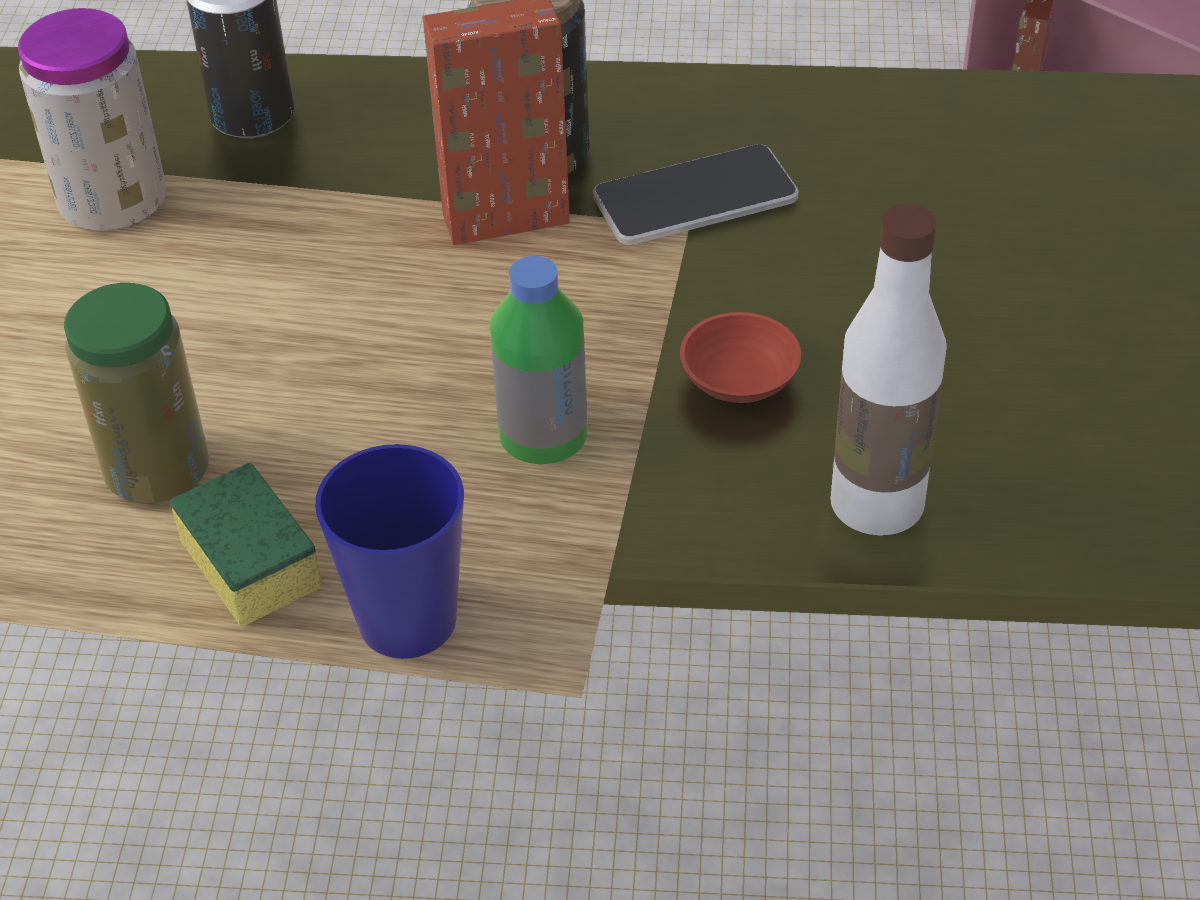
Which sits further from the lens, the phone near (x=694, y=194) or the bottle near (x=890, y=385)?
From the camera's viewpoint, the farther of the bottle near (x=890, y=385) and the phone near (x=694, y=194) is the phone.
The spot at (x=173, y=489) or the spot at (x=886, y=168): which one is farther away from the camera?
In terms of distance to the camera, between the spot at (x=173, y=489) and the spot at (x=886, y=168) the larger belongs to the spot at (x=886, y=168).
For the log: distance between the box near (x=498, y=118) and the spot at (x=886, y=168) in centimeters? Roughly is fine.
The vector from the box near (x=498, y=118) to the spot at (x=886, y=168) has a length of 31 cm.
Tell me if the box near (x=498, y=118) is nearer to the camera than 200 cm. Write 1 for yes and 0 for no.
1
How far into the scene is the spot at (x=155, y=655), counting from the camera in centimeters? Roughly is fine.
The spot at (x=155, y=655) lies at roughly 234 cm from the camera.
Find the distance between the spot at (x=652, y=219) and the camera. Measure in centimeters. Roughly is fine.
Seen from the camera, the spot at (x=652, y=219) lies at a depth of 147 cm.
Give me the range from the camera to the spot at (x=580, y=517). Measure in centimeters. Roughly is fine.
The spot at (x=580, y=517) appears at a camera distance of 128 cm.
